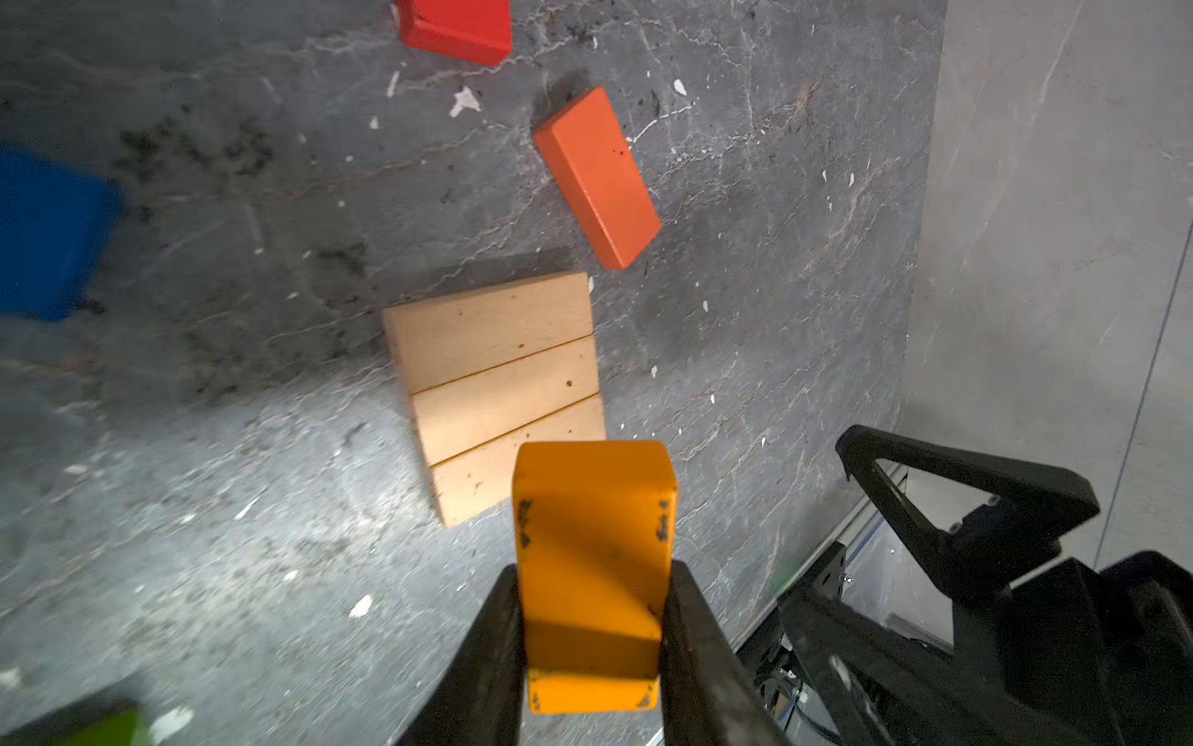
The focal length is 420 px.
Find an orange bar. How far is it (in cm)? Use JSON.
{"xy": [581, 143], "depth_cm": 15.5}
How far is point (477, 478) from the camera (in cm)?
15.2
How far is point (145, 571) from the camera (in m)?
0.111
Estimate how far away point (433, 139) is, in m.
0.138
